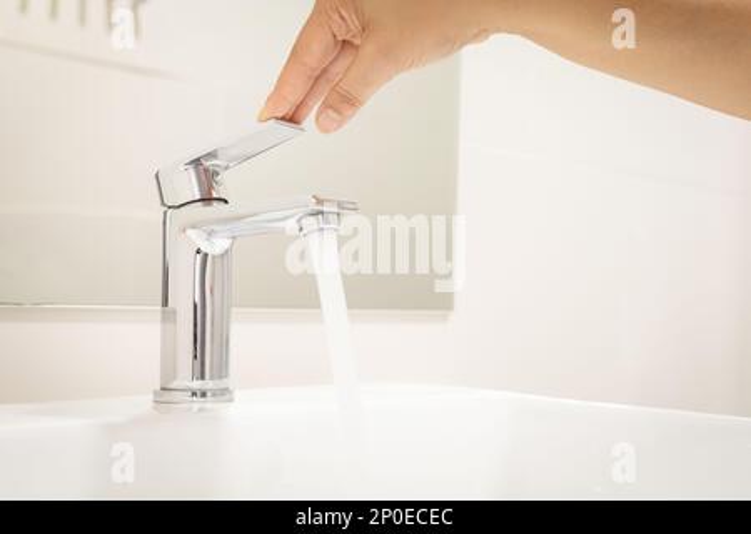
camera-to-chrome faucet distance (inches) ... 36.4
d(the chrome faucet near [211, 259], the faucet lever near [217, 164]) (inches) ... 2.3
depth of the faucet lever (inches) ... 35.9
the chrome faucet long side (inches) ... 7.0
